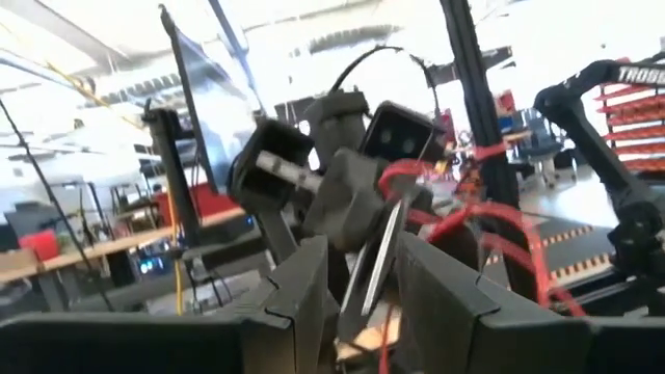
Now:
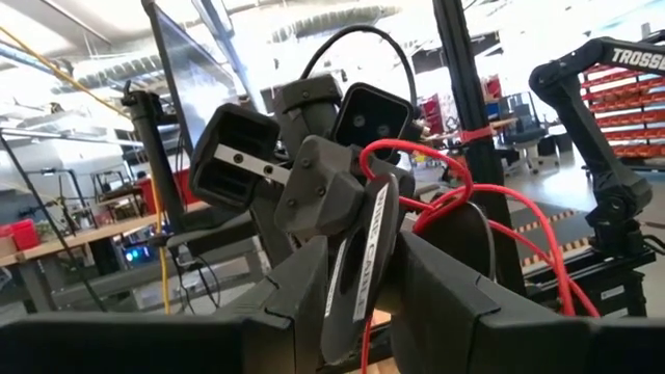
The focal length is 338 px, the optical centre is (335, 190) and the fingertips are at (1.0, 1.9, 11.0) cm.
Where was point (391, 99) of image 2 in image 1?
[415, 120]
